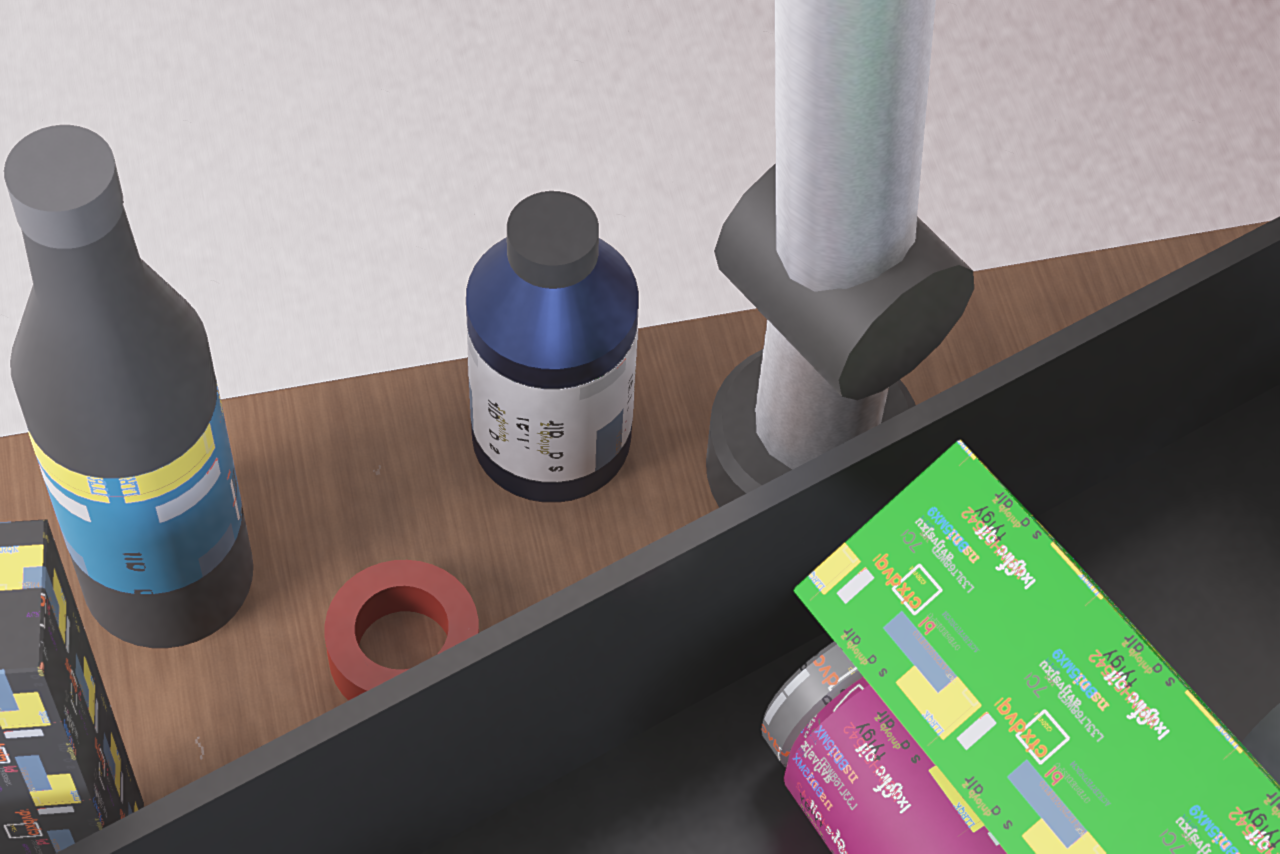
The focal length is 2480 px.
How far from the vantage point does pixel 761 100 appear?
196.5 cm

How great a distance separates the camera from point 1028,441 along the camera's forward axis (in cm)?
83.3

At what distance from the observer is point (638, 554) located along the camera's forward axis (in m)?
0.75

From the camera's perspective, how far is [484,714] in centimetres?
75.9

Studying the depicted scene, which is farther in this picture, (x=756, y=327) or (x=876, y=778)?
(x=756, y=327)

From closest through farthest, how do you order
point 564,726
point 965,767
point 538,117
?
point 965,767 < point 564,726 < point 538,117

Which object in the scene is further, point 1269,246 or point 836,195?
point 1269,246

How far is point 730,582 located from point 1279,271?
220 mm

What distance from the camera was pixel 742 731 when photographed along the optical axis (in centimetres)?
84.6

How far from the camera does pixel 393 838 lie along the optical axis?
79.6cm

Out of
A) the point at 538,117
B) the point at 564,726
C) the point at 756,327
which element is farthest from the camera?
the point at 538,117

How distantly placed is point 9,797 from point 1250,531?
44.6 centimetres

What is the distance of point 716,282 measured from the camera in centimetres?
187.0

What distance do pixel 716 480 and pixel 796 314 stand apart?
119 millimetres

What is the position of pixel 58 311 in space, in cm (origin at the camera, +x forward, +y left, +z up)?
(71.2, 16.7, 3.3)

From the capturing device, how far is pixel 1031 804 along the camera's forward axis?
63.6cm

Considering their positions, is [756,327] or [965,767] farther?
[756,327]

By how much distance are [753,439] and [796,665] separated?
0.263 feet

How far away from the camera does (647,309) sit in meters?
1.85

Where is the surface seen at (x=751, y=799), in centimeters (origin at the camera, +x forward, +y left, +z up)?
(83.3, -3.7, -12.5)

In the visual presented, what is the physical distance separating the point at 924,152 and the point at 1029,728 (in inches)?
52.67

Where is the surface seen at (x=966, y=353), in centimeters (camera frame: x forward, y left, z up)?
(93.5, -12.3, 2.8)

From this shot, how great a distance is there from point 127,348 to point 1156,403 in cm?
36.3
